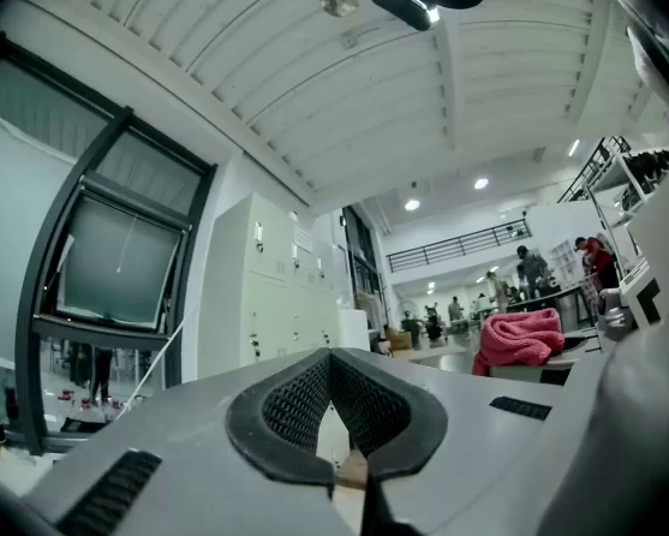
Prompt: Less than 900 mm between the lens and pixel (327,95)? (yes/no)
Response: No.

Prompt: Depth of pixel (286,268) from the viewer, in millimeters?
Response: Looks like 1019 mm.

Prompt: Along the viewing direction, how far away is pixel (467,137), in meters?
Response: Estimated at 1.479 m.

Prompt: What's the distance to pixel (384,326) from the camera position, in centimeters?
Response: Approximately 359.3 cm.

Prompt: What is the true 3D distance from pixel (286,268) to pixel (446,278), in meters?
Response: roughly 5.838 m

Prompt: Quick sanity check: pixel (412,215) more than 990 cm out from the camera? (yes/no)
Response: No.

